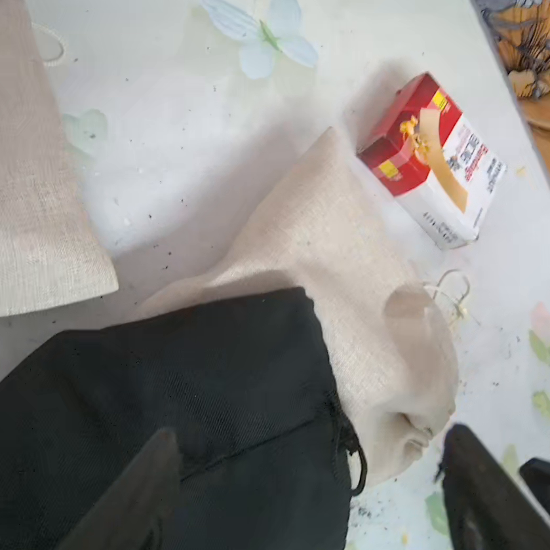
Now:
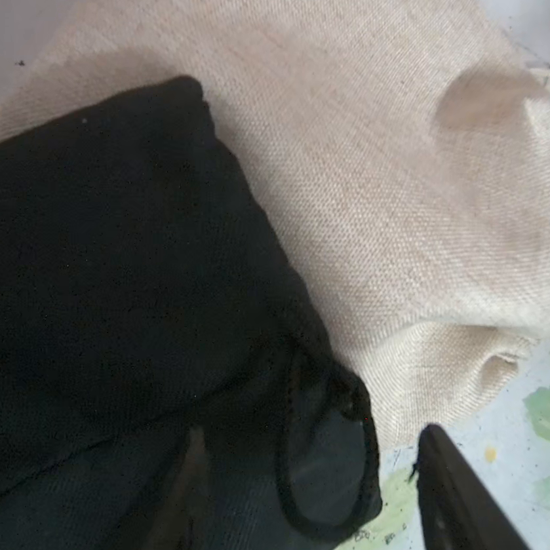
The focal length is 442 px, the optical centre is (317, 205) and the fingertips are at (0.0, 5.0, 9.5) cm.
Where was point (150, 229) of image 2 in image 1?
[274, 349]
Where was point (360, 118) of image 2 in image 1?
[357, 308]
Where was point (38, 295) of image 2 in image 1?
[221, 376]
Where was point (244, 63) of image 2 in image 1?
[313, 280]
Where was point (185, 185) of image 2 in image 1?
[299, 332]
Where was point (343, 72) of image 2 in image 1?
[347, 285]
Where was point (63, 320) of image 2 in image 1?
[230, 388]
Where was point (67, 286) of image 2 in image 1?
[234, 373]
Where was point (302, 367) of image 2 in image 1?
[331, 422]
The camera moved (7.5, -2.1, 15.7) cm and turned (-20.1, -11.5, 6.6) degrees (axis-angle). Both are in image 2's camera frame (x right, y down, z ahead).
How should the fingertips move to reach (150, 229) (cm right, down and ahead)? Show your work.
Same point in image 1: (274, 349)
Lens distortion: small
Corrected for the turn = (274, 349) rotated by (20.1, 11.5, -6.6) degrees = (371, 188)
Shift in x = 371 − 150 = 221 px
Pixels from centre = 371 − 317 = 54 px
Depth = (focal length × move right − pixels from centre × move ahead) / shift = (442 × 7.5 − 54 × 15.7) / 221 = (3315 − 847.8) / 221 = 2467.2 / 221 = 11.2 cm
Right of the camera = (x − centre x) × depth / focal length = (150 − 317) × 11.2 / 442 = -4.2 cm
Down from the camera = (y − centre y) × depth / focal length = (229 − 205) × 11.2 / 442 = 0.6 cm
Offset = (right, down, depth) − fingertips = (-4.2, 0.6, 11.2) − (0.0, 5.0, 9.5) = (-4.2, -4.4, 1.7) cm
Between the fingers? no
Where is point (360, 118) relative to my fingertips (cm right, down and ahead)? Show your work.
Same point in image 1: (357, 308)
Lens distortion: small
Corrected for the turn = (357, 308) rotated by (20.1, 11.5, -6.6) degrees = (451, 141)
Shift in x = 451 − 360 = 91 px
Pixels from centre = 451 − 317 = 134 px
Depth = (focal length × move right − pixels from centre × move ahead) / shift = (442 × 7.5 − 134 × 15.7) / 91 = (3315 − 2103.8) / 91 = 1211.2 / 91 = 13.3 cm
Right of the camera = (x − centre x) × depth / focal length = (360 − 317) × 13.3 / 442 = 1.3 cm
Down from the camera = (y − centre y) × depth / focal length = (118 − 205) × 13.3 / 442 = -2.6 cm
Offset = (right, down, depth) − fingertips = (1.3, -2.6, 13.3) − (0.0, 5.0, 9.5) = (1.3, -7.6, 3.8) cm
Between the fingers? no
